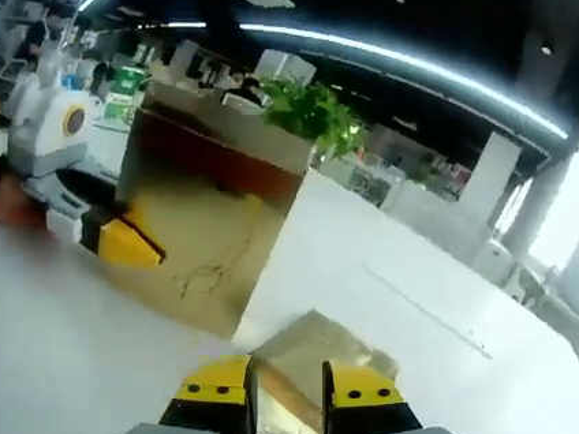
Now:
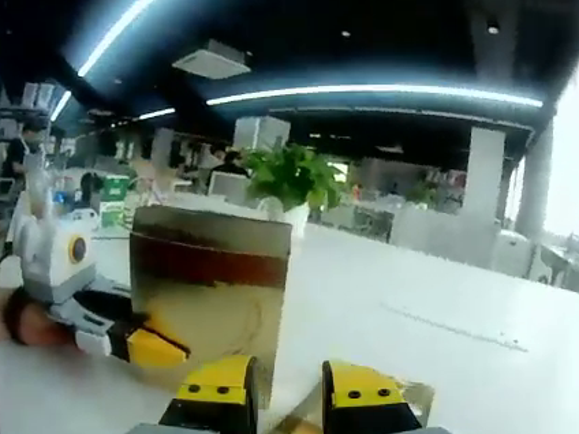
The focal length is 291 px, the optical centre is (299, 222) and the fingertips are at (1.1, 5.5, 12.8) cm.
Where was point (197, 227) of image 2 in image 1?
[212, 116]
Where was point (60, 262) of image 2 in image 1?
[52, 131]
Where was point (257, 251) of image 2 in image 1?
[270, 159]
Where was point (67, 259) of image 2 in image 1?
[60, 130]
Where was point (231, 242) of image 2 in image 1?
[244, 142]
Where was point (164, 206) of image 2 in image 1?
[181, 90]
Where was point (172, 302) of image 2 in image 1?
[161, 197]
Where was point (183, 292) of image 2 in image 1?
[176, 188]
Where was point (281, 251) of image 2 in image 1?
[296, 167]
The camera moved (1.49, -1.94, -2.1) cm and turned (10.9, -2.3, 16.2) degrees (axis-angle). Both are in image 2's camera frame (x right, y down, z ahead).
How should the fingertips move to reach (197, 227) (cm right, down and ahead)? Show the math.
In image 1: (212, 116)
Lens distortion: too large to triangulate
Depth ≈ 19.7 cm
Right of the camera ≈ -7.2 cm
Down from the camera ≈ 0.3 cm
From the fingertips = (right, down, depth) - fingertips = (-7.2, 0.3, 19.7) - (1.1, 5.5, 12.8) = (-8.3, -5.2, 6.9) cm
Is that point where the fingertips would close? no
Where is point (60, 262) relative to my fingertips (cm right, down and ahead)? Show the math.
In image 1: (52, 131)
Lens distortion: too large to triangulate
Depth ≈ 18.7 cm
Right of the camera ≈ -20.7 cm
Down from the camera ≈ 3.5 cm
From the fingertips = (right, down, depth) - fingertips = (-20.7, 3.5, 18.7) - (1.1, 5.5, 12.8) = (-21.8, -2.0, 5.9) cm
Is that point where the fingertips would close? no
